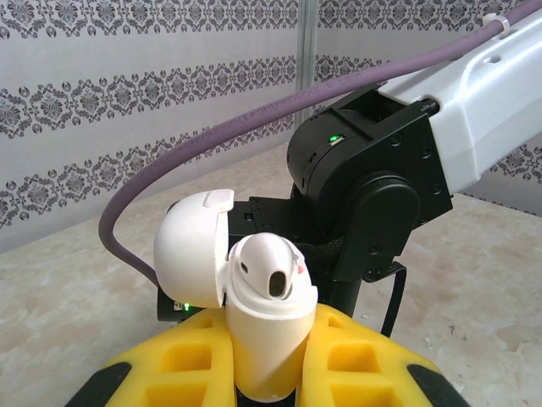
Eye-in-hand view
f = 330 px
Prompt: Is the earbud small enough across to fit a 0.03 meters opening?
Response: yes

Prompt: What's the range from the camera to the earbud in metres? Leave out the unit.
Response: 0.07

